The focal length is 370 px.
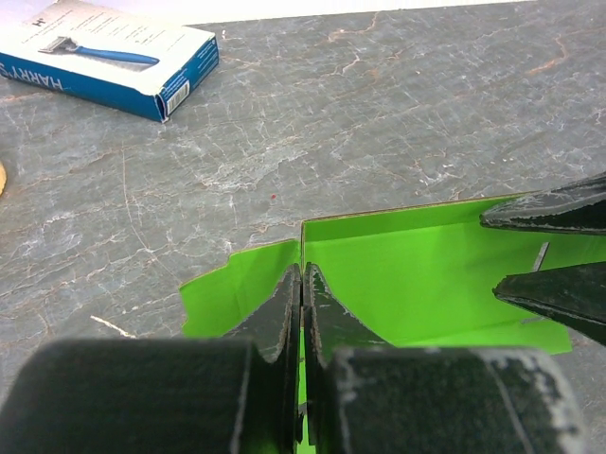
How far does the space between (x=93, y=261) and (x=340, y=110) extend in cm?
26.0

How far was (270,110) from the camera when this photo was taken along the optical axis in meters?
0.370

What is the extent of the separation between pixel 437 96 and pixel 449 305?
281 mm

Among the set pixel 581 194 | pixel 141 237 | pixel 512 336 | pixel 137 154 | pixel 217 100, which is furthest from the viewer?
pixel 217 100

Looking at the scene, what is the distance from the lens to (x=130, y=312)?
0.811ft

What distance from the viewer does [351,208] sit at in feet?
1.001

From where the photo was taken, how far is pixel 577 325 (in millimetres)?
129

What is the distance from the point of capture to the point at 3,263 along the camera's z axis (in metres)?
0.263

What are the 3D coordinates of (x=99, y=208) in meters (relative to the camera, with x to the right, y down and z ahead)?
(-0.167, -0.015, 0.294)

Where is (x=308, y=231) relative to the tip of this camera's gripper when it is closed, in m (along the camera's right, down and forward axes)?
(0.002, -0.018, 0.008)

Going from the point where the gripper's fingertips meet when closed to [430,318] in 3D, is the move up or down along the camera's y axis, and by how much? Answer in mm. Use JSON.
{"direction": "down", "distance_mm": 29}

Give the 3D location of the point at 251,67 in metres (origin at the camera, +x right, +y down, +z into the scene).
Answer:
(-0.064, -0.178, 0.410)

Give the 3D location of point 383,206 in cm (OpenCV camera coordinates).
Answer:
(6.2, -1.8, 30.8)

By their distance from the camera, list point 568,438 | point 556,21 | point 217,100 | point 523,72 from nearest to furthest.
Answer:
point 568,438 → point 217,100 → point 523,72 → point 556,21

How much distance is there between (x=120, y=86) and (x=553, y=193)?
13.60 inches

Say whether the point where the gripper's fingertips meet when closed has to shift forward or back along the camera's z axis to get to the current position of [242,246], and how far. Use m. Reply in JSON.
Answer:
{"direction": "forward", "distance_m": 0.131}

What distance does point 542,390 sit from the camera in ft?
0.102

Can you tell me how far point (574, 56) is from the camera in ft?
1.501

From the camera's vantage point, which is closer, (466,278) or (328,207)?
(466,278)

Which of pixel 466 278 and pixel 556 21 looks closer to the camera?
pixel 466 278

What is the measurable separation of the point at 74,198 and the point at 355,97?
10.99 inches

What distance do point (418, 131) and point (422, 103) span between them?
0.154 feet

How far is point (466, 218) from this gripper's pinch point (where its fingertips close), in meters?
0.081

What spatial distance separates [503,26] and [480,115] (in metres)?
0.208

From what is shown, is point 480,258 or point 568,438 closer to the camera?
point 568,438

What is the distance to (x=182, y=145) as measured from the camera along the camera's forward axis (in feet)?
1.107

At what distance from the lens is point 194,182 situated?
1.030 feet
